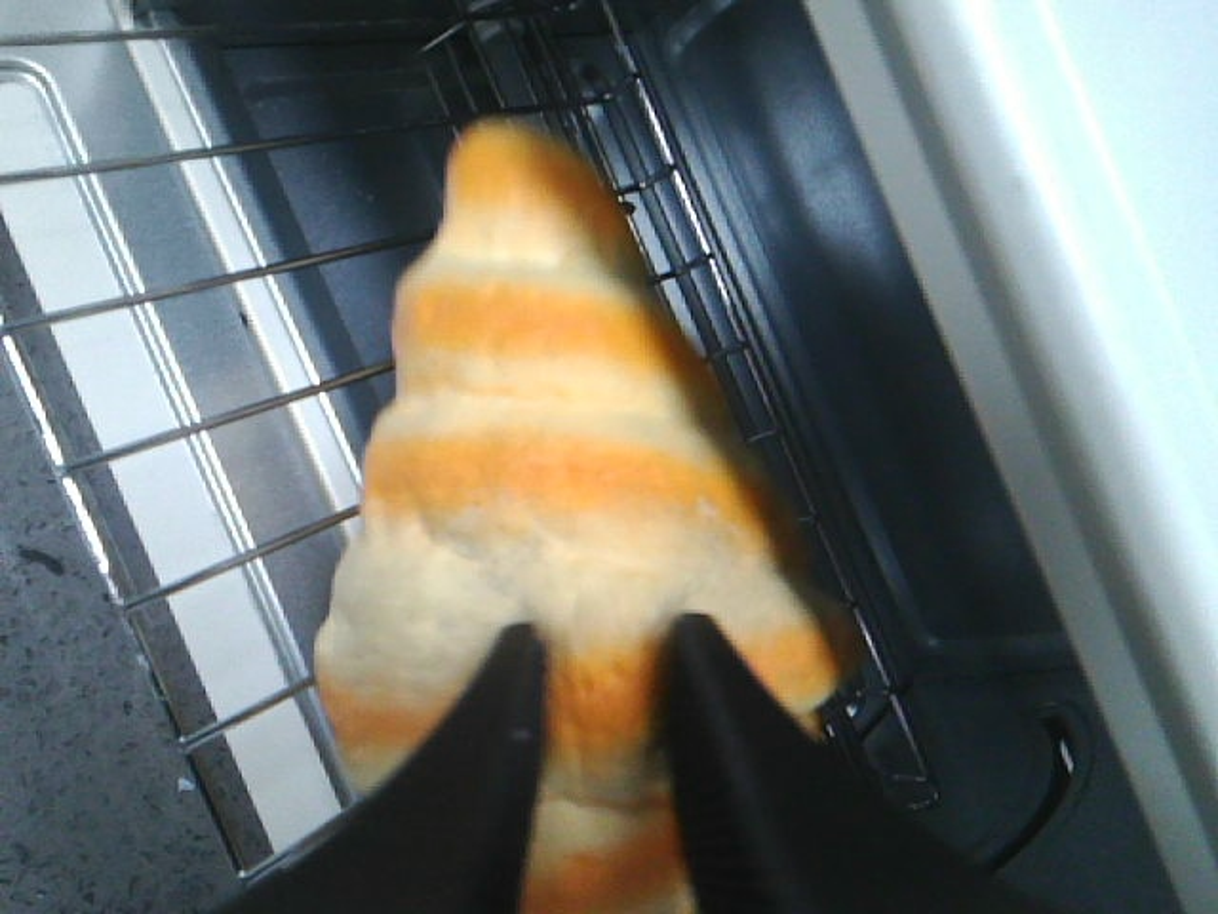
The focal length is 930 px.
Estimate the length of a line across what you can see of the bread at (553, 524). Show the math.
True size ~ 6.7 cm
Endpoints: (365, 481), (803, 583)
Size in the image = sqrt((803 - 365)**2 + (583 - 481)**2) = 450 px
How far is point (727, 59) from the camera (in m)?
0.30
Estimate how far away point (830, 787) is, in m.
0.08
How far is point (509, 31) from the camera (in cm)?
28.1
